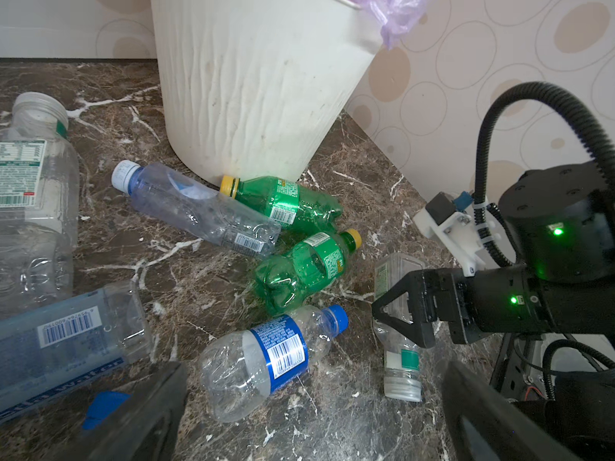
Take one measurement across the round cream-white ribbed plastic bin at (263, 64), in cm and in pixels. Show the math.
True span ≈ 21.8 cm
Opposite edges: (162, 92), (351, 92)
Span in pixels = 351 - 162 = 189 px
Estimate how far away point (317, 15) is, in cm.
20.0
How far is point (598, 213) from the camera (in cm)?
15.2
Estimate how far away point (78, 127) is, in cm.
32.0
